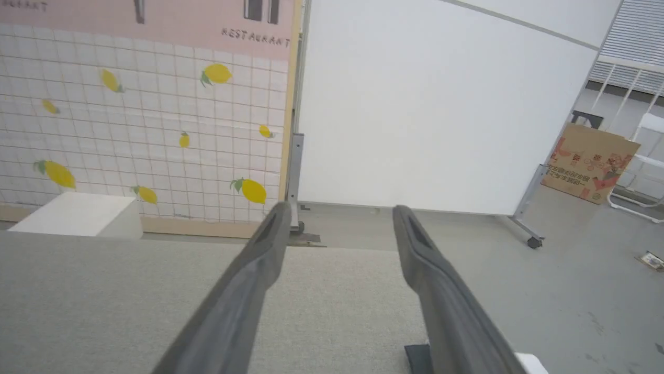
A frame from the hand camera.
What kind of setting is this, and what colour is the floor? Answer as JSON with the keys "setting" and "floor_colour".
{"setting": "indoor room", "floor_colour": "grey"}

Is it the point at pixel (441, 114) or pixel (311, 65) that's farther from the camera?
The point at pixel (441, 114).

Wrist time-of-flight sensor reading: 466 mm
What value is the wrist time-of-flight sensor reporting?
466 mm

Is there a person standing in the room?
No, nobody is in view.

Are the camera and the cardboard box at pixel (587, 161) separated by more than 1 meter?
Yes.

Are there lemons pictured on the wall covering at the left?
Yes, there are.

